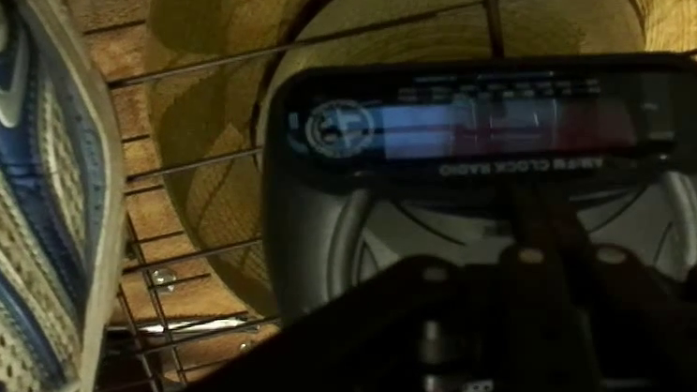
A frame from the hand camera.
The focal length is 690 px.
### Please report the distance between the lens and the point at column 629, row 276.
0.12 m

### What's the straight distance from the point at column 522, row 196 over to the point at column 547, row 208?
0.01 m

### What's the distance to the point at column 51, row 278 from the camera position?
0.18 m

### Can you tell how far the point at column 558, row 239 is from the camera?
0.13 m

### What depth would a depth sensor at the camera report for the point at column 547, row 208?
0.15 m

